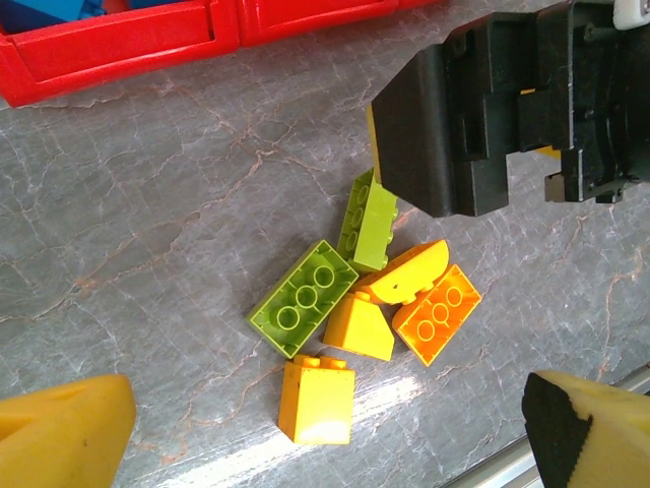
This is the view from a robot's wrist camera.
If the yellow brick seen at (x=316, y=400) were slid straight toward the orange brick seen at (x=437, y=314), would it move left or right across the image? Right.
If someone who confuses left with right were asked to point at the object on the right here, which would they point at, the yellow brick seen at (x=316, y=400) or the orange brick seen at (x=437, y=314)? The yellow brick.
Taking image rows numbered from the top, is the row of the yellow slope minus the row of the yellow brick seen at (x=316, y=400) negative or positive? Negative.
